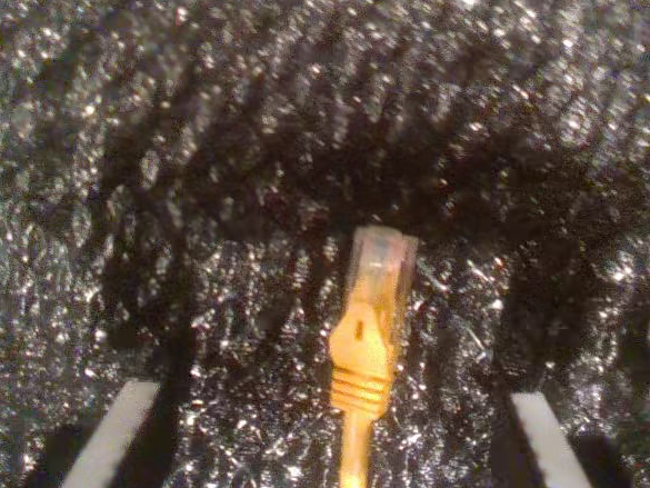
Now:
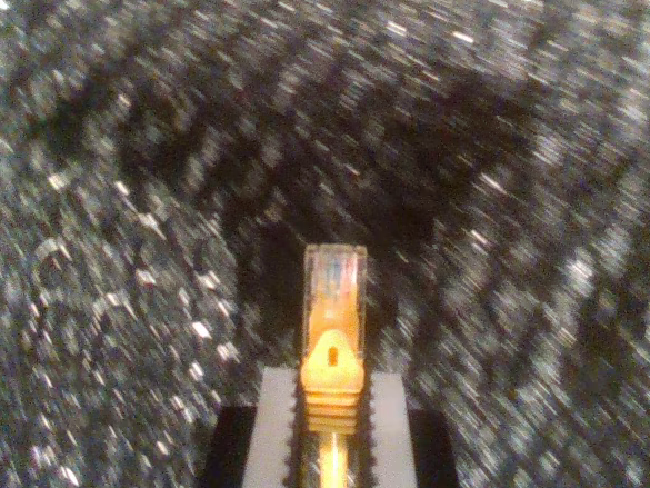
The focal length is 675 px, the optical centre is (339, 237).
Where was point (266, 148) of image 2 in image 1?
[264, 118]
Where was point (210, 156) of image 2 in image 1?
[205, 125]
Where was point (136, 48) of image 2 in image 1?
[128, 4]
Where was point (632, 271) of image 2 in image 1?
out of view
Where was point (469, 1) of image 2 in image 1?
out of view
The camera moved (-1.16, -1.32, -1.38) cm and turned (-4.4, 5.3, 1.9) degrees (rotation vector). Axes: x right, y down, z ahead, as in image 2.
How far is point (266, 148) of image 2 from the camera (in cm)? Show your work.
Match in image 1: (264, 118)
Lens distortion: small
Corrected for the turn = (264, 118) rotated by (4.4, -5.3, -1.9) degrees = (193, 65)
Disparity in y = 65 − 148 = -83 px
Pixels from centre = 65 − 237 = -172 px
Depth = (focal length × move down − pixels from centre × move ahead) / disparity = (675 × (-1.32) − (-172) × (-1.38)) / (-83) = (-891 − 237.36) / (-83) = -1128.36 / (-83) = 13.6 cm
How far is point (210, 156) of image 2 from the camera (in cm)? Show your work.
Match in image 1: (205, 125)
Lens distortion: small
Corrected for the turn = (205, 125) rotated by (4.4, -5.3, -1.9) degrees = (131, 73)
Disparity in y = 73 − 156 = -83 px
Pixels from centre = 73 − 237 = -164 px
Depth = (focal length × move down − pixels from centre × move ahead) / disparity = (675 × (-1.32) − (-164) × (-1.38)) / (-83) = (-891 − 226.32) / (-83) = -1117.32 / (-83) = 13.5 cm
